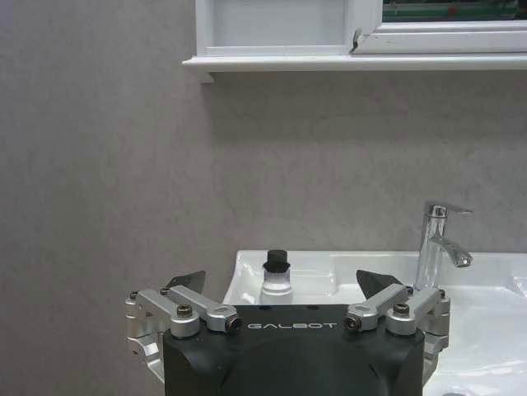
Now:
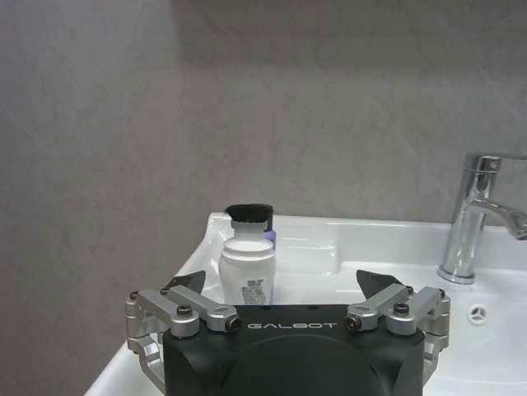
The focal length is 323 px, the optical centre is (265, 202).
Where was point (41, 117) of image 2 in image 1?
[107, 183]
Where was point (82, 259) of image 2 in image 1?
[137, 290]
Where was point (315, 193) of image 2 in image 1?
[317, 232]
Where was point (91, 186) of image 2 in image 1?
[145, 233]
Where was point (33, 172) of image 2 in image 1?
[100, 225]
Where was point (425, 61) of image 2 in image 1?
[393, 132]
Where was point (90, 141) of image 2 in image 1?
[144, 200]
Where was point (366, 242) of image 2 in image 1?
[357, 268]
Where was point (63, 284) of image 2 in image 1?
[122, 310]
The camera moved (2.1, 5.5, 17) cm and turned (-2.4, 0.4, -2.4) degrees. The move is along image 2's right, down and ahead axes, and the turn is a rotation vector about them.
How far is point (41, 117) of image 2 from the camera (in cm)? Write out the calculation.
Match in image 1: (107, 183)
Lens distortion: small
Corrected for the turn = (107, 183) rotated by (2.4, -0.4, 2.4) degrees = (105, 163)
Disparity in x = 105 − 41 = 64 px
Pixels from centre = 105 − 265 = -160 px
Depth = (focal length × move right − pixels from centre × move ahead) / disparity = (323 × 2.1 − (-160) × 17) / 64 = (678.3 − (-2720)) / 64 = 3398.3 / 64 = 53.1 cm
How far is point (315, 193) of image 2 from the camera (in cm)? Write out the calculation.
Match in image 1: (317, 232)
Lens distortion: small
Corrected for the turn = (317, 232) rotated by (2.4, -0.4, 2.4) degrees = (314, 220)
Disparity in y = 220 − 193 = 27 px
Pixels from centre = 220 − 202 = 18 px
Depth = (focal length × move down − pixels from centre × move ahead) / disparity = (323 × 5.5 − 18 × 17) / 27 = (1776.5 − 306) / 27 = 1470.5 / 27 = 54.5 cm
